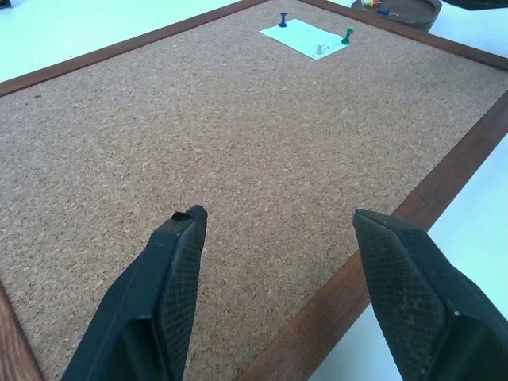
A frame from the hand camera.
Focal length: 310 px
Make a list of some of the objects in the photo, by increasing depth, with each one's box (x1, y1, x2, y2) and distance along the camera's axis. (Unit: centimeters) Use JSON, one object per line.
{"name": "framed cork board", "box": [0, 0, 508, 380], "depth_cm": 20.8}
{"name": "pale green paper note", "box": [261, 19, 348, 60], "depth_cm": 29.3}

